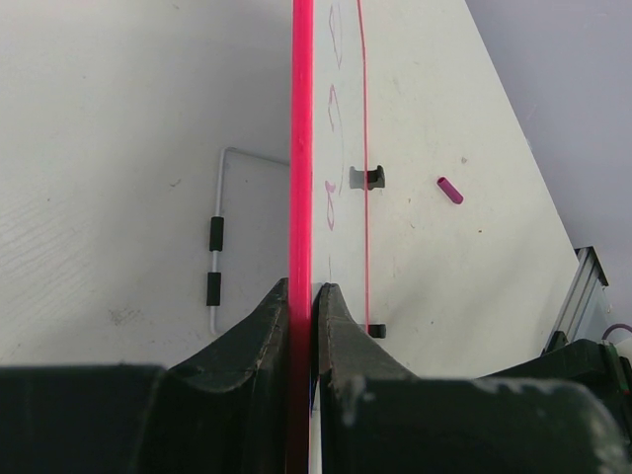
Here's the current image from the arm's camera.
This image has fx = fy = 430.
Ranking the point at 187,176 and the point at 535,185 by depth, the farther comes out as the point at 535,185.
The photo places the point at 260,322 at a depth of 0.10 metres.
Seen from the camera, the point at 445,70 lies at a depth of 0.56 metres.
Measured from the camera, the farther of the point at 447,296 and the point at 292,352 is the point at 447,296.
The camera depth at the point at 305,26 is 0.12 metres.
Measured point to point, the point at 187,176 and the point at 260,322 are 0.25 metres apart.
